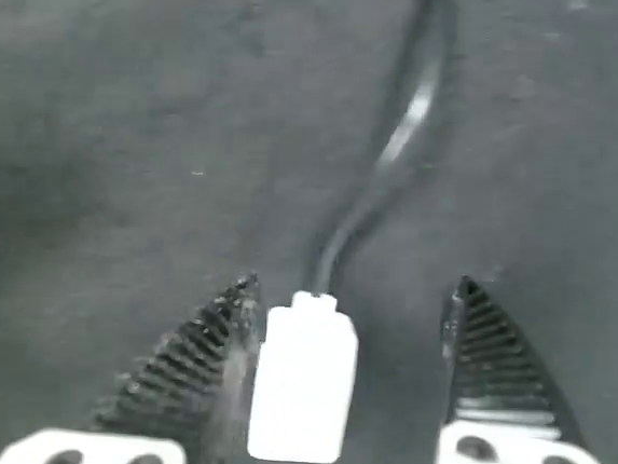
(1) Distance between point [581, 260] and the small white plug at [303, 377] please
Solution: Approximately 11.1 centimetres.
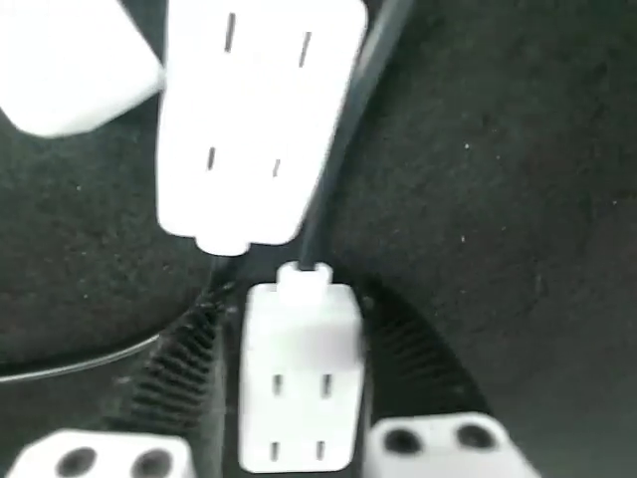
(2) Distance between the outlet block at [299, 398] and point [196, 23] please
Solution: Approximately 8.8 centimetres.
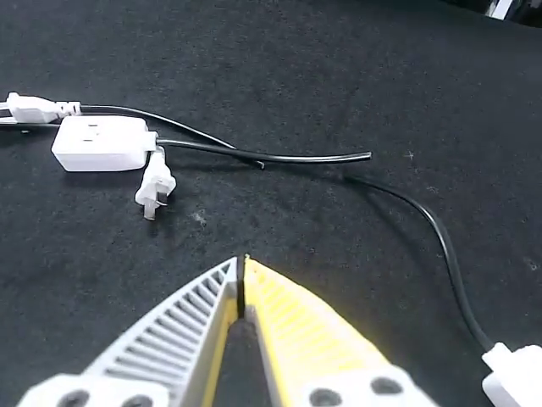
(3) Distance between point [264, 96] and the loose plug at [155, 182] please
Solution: Approximately 11.1 centimetres.
